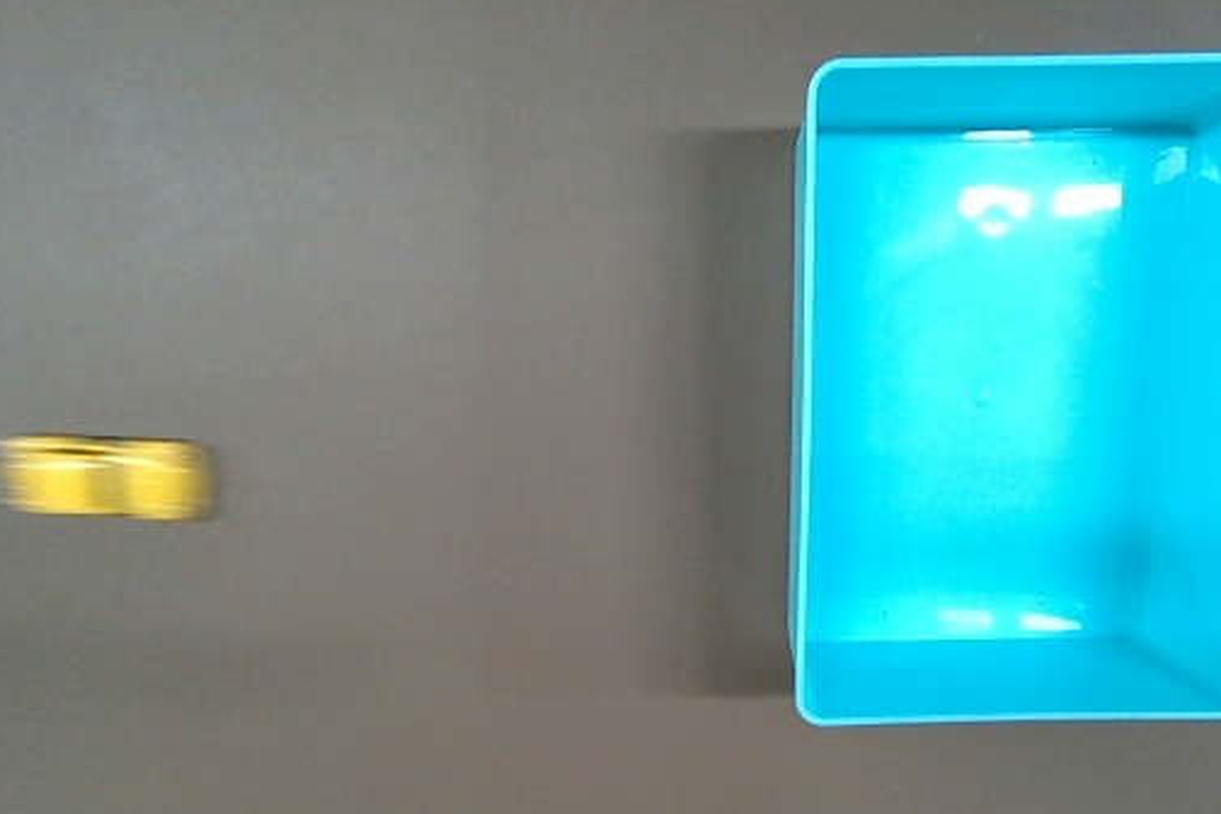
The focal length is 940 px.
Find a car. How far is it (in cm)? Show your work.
Position in the image: (102, 476)
Edge pixels: (102, 515), (105, 438)
Size in pixels = sqrt((105 - 102)^2 + (515 - 438)^2) = 77 px
Actual size ≈ 4.7 cm
Distance from the camera = focal length * actual size / size in pixels = 940 * 4.7 / 77 = 57.4 cm
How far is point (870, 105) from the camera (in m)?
0.47
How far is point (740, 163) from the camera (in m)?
0.52
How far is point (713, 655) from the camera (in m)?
0.59
